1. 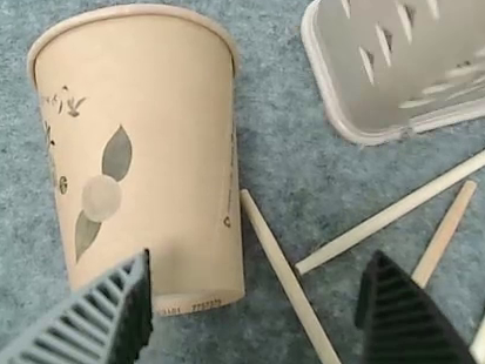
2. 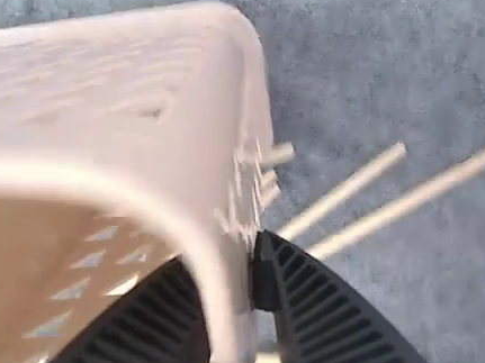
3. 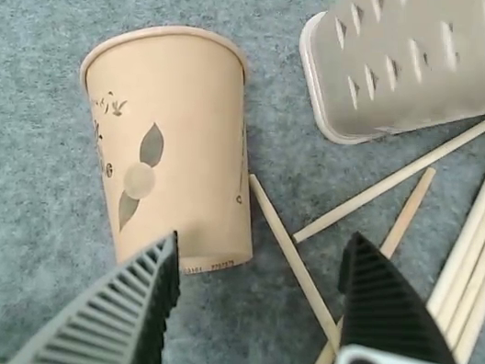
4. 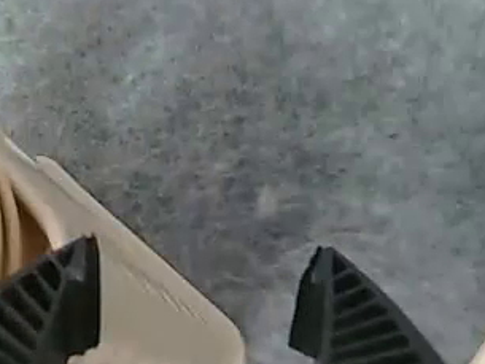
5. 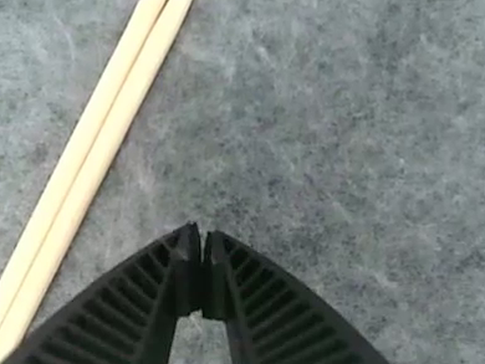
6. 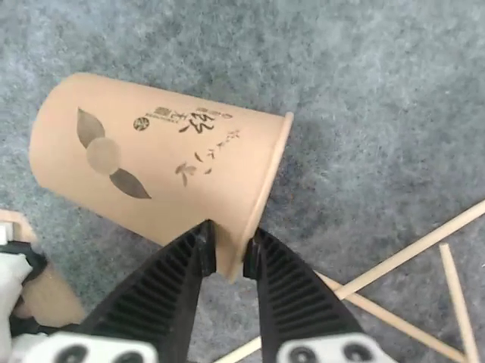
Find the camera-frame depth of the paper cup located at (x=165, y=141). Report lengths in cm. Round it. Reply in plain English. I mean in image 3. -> Approximately 15 cm.
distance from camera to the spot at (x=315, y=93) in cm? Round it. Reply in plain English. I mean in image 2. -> Depth: 23 cm.
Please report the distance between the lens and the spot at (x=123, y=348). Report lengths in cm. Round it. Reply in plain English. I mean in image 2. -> That's 9 cm.
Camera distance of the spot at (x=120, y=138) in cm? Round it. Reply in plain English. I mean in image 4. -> Looks like 33 cm.
